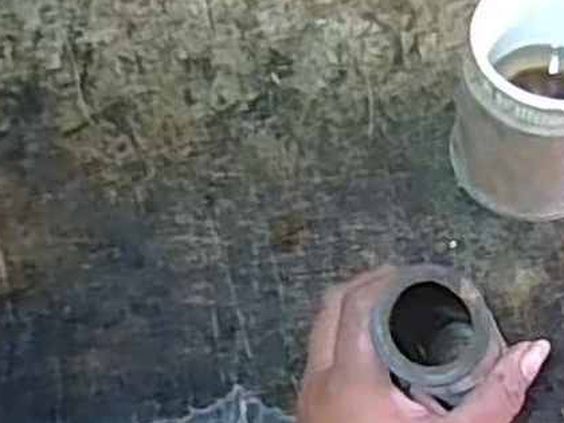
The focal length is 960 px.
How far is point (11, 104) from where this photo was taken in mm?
691

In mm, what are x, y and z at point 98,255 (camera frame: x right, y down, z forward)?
(-115, 29, 623)

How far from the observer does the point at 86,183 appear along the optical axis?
65.3cm

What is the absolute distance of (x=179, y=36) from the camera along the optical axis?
69.7cm

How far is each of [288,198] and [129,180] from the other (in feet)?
0.351

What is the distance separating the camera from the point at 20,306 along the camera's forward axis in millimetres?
614

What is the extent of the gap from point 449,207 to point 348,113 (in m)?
0.098

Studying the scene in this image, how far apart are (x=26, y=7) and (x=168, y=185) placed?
196mm

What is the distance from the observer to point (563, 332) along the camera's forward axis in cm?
54.7

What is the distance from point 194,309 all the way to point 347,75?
0.194 m

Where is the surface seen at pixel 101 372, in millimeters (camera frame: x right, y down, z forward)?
(-107, 97, 585)

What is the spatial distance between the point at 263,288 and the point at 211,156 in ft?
0.340

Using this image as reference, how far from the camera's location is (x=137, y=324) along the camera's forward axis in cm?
59.6

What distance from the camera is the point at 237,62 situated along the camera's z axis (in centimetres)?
68.0

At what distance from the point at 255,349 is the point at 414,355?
0.214m

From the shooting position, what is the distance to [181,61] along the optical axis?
0.685m

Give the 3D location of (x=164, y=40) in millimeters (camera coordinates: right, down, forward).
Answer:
(-81, -120, 698)

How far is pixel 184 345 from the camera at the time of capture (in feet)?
1.920

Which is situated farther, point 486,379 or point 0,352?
point 0,352
